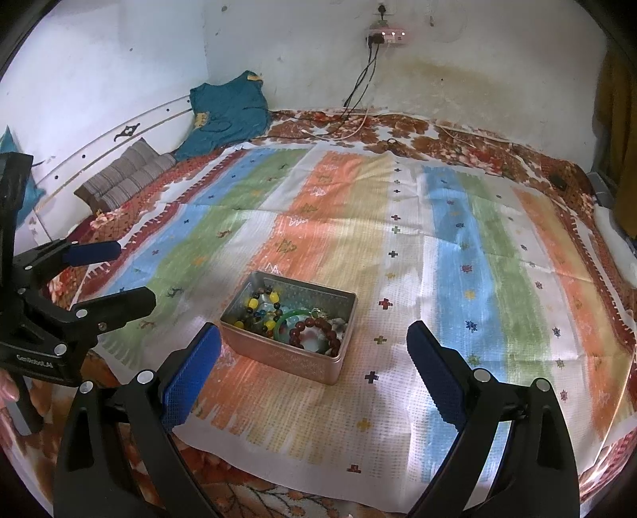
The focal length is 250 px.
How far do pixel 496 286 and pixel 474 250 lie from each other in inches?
3.46

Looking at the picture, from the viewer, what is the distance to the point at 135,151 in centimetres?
71.2

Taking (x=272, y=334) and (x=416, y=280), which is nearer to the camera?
(x=272, y=334)

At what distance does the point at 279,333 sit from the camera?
30.8cm

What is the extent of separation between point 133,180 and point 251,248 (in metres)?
0.638

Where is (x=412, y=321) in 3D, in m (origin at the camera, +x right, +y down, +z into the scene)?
(0.129, 0.083, 0.311)

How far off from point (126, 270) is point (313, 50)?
3.708 ft

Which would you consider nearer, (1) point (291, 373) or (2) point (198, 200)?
(1) point (291, 373)

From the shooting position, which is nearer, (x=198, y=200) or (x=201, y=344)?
(x=201, y=344)

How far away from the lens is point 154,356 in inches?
10.33

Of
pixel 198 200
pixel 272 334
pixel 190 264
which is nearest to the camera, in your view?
pixel 272 334

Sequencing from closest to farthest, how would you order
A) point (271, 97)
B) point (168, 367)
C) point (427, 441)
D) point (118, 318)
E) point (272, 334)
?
point (168, 367) < point (118, 318) < point (427, 441) < point (272, 334) < point (271, 97)

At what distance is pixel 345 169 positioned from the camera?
651 mm

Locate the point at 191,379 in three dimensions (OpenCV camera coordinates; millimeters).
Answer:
(-45, 43, 72)

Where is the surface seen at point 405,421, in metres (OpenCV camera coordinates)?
(0.093, 0.172, 0.208)

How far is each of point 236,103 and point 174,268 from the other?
3.106 feet

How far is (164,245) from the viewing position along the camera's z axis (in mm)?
452

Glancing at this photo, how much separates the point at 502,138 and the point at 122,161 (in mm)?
1603

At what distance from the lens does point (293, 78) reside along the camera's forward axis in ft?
3.101

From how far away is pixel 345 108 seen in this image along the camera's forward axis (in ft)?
3.224

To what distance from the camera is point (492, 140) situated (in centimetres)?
76.0

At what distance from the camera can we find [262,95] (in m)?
1.037

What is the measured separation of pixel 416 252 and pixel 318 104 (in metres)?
0.970
